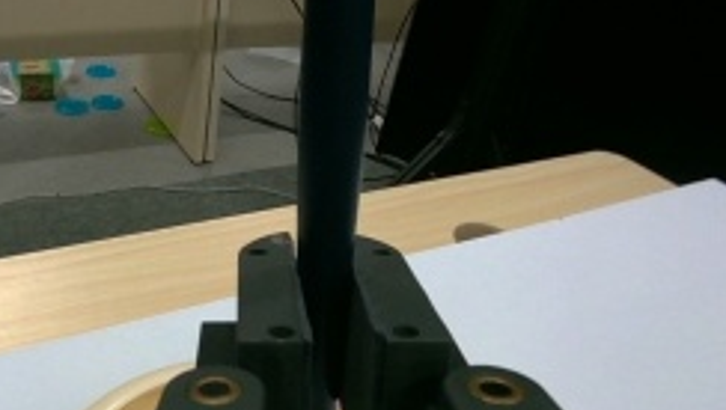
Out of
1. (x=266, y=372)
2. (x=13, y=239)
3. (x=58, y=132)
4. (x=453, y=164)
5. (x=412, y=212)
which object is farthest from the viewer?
(x=58, y=132)

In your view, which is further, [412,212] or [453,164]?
[453,164]

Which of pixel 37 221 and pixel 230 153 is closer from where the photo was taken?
pixel 37 221

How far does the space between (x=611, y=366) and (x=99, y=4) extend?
4.400 feet

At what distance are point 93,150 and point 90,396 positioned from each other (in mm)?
1571

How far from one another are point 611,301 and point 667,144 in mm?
872

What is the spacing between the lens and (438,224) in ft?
1.61

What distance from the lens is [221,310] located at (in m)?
0.33

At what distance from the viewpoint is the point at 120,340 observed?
29.5 cm

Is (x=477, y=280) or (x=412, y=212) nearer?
(x=477, y=280)

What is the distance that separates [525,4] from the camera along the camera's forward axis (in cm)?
133.9

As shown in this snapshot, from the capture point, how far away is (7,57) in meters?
1.31

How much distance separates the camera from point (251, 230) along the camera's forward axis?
436 millimetres

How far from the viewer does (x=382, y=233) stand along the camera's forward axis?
1.518 feet

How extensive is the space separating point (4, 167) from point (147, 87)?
55.8cm

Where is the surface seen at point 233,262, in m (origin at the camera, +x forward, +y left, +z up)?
(0.399, 0.082, -0.037)

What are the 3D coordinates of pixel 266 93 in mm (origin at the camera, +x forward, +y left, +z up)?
(2191, 332, 376)

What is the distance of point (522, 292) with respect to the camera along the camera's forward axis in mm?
406

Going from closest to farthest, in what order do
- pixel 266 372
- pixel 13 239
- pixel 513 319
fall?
pixel 266 372
pixel 513 319
pixel 13 239

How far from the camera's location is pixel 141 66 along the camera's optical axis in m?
1.99

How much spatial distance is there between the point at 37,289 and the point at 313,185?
0.31m

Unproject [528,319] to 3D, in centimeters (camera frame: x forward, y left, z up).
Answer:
(38.4, -9.2, -6.6)

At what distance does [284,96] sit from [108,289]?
1895 mm
